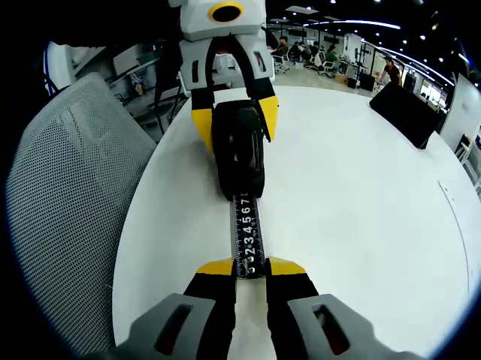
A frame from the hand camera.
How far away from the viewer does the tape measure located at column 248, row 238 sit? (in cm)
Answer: 12.9 centimetres
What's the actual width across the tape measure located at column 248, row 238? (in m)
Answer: 0.023 metres
